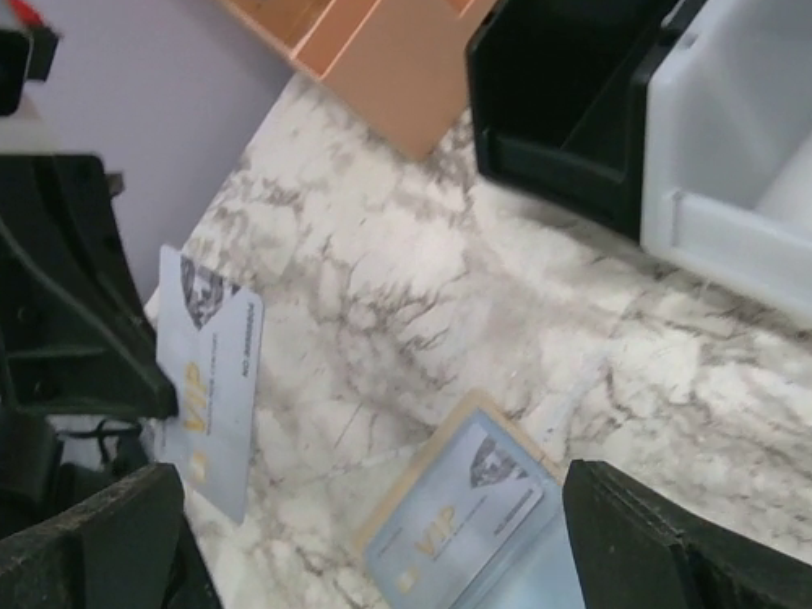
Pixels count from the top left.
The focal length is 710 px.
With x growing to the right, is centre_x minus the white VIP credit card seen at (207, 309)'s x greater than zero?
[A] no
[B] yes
B
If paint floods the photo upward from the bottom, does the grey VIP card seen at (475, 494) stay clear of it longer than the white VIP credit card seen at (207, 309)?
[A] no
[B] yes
A
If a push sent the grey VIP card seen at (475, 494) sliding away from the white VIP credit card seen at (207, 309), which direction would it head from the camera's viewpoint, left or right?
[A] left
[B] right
B
